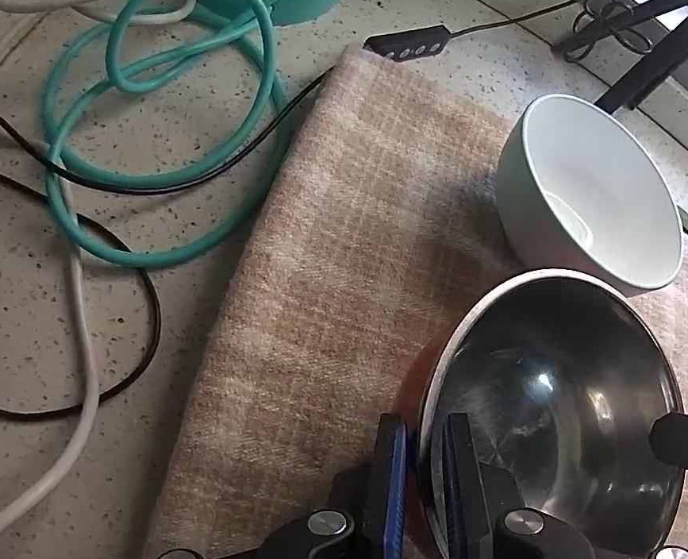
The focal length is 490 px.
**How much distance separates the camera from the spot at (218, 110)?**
10.2 in

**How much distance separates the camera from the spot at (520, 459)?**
6.1 in

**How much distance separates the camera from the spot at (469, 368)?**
6.0 in

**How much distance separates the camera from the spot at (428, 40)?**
11.9 in

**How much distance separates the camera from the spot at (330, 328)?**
8.0 in

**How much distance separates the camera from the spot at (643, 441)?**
5.9 in

